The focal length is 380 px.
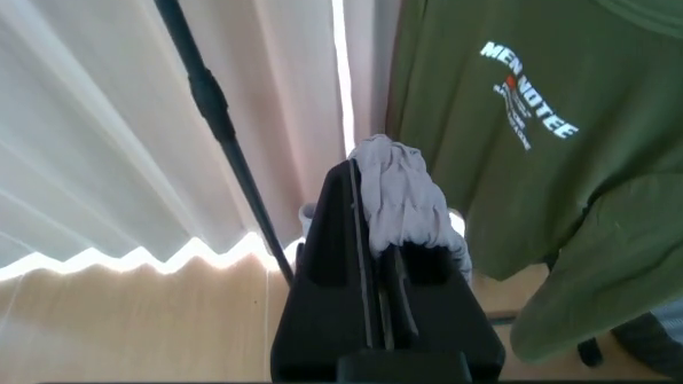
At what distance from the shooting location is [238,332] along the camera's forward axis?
3.565 feet

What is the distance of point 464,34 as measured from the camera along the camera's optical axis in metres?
0.451

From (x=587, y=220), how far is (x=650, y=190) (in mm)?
86

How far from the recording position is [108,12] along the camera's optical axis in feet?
1.658

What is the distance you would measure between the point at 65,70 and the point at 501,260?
763mm

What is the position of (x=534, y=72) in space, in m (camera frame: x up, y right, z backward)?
(0.129, 0.208, -0.398)

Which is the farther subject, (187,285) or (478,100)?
(187,285)

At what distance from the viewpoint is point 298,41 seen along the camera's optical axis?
0.572m

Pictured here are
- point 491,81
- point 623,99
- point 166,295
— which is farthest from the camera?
point 166,295

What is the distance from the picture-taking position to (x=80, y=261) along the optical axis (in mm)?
1185

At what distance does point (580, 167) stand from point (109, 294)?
1.331 meters

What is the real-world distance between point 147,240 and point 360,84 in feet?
2.644

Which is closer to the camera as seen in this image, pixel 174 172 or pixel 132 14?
pixel 132 14

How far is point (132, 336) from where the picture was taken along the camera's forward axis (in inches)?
43.49

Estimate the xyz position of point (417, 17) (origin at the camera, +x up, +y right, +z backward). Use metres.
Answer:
(0.240, 0.104, -0.503)

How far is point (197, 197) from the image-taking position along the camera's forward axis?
919mm

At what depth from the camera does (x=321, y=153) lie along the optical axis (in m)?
0.808

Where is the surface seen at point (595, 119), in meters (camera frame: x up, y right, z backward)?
(0.070, 0.246, -0.357)

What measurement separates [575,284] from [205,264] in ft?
3.477

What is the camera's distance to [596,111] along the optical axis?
353 millimetres

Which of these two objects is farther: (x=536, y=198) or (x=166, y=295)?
(x=166, y=295)

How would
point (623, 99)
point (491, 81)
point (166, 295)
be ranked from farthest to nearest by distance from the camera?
1. point (166, 295)
2. point (491, 81)
3. point (623, 99)

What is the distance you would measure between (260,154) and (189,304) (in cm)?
62.2
